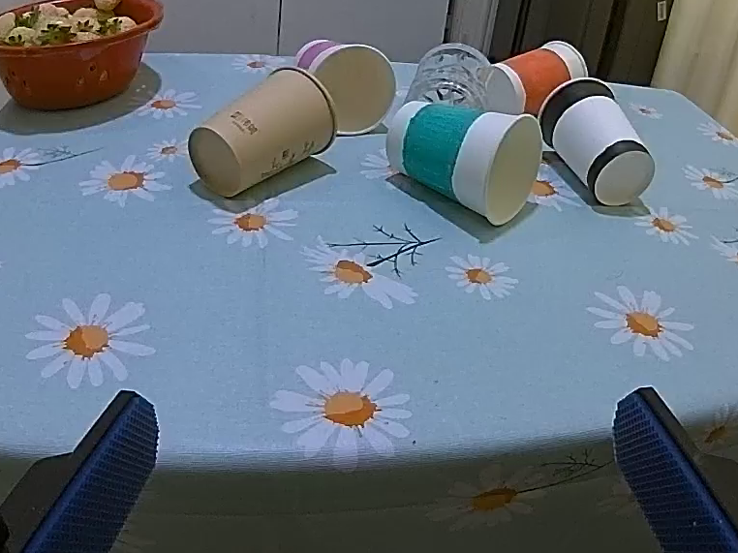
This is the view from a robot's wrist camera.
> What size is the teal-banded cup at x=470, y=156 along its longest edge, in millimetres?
105 millimetres.
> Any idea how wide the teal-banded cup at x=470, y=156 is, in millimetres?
63 millimetres.
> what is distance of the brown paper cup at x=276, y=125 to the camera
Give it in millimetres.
382 millimetres.
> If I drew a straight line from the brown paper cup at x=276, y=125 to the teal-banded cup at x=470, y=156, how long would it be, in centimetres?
12.7 centimetres.
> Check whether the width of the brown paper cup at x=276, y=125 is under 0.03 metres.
No.
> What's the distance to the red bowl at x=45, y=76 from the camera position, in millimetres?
431 millimetres.
